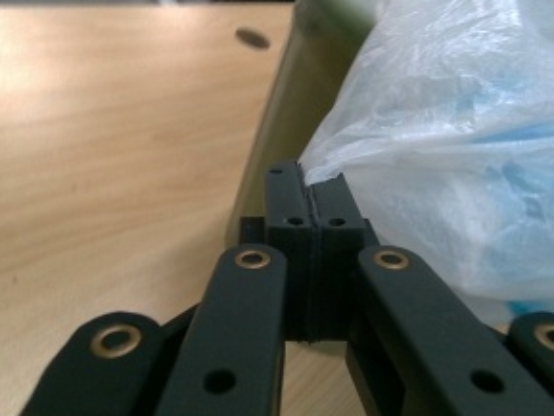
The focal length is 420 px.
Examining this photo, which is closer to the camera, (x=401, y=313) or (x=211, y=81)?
(x=401, y=313)

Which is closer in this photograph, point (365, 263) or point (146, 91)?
point (365, 263)

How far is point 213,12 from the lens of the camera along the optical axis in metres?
0.556

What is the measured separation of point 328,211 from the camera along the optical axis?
9.2 cm

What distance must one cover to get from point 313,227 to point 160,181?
0.263 metres

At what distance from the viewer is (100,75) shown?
38.5 cm

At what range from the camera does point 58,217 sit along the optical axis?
0.904ft

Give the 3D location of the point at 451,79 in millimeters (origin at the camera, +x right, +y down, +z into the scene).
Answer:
(52, -38, 124)

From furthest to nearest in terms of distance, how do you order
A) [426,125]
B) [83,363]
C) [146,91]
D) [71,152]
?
[146,91] → [71,152] → [426,125] → [83,363]

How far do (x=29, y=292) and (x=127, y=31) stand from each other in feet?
1.056

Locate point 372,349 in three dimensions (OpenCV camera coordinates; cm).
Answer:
(1.8, 2.6, 7.7)

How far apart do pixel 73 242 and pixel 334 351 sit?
189 mm

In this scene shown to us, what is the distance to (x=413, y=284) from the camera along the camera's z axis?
6.9 cm

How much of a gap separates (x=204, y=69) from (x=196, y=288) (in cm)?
27.2

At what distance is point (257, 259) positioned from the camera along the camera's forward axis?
0.261ft

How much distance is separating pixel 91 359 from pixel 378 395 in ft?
0.156

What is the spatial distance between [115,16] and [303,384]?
0.431m

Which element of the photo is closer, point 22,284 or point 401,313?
point 401,313

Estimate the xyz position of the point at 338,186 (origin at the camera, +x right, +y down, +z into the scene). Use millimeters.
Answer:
(16, -5, 106)

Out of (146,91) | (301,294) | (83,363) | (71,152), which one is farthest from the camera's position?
(146,91)

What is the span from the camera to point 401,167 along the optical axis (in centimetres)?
12.0

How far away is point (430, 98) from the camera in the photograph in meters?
0.123

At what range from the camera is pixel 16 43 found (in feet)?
1.222
